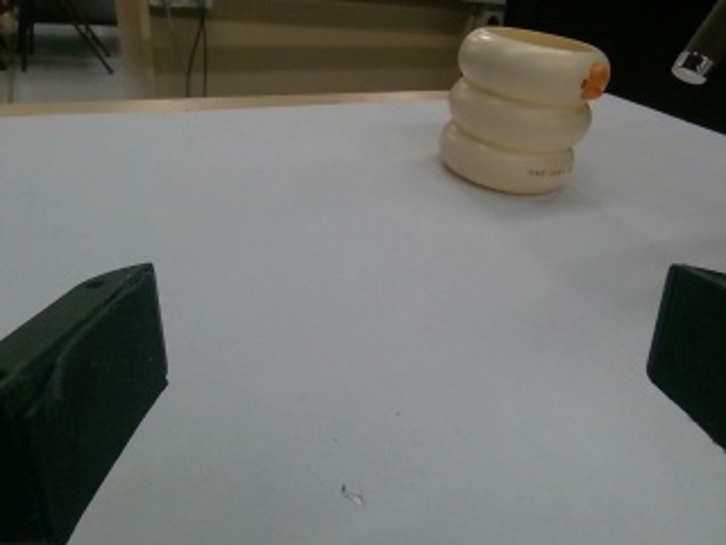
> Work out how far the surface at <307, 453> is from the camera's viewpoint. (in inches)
That's 6.4 inches.
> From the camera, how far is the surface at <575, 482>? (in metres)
The surface at <575, 482> sits about 0.167 metres away.
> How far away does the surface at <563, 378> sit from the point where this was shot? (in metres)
Estimated at 0.209 metres.
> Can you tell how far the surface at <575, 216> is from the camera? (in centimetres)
I'd say 34.7 centimetres.
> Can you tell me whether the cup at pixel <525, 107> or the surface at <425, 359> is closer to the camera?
The surface at <425, 359> sits closer.
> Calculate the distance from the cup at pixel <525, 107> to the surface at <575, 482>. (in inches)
Roughly 9.6 inches.
